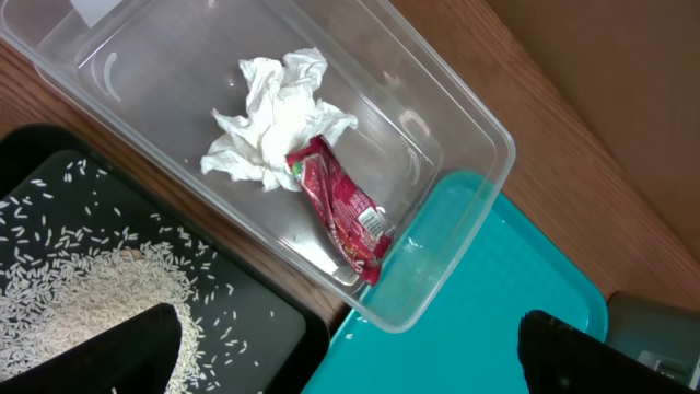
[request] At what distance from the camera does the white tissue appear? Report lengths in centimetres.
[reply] 27.5
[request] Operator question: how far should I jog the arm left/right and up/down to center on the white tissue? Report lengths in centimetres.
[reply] 4.9 to the left, then 0.6 up
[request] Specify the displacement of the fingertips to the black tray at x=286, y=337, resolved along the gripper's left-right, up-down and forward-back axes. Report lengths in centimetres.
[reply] 5.8 to the left, then 17.9 down, then 15.9 forward
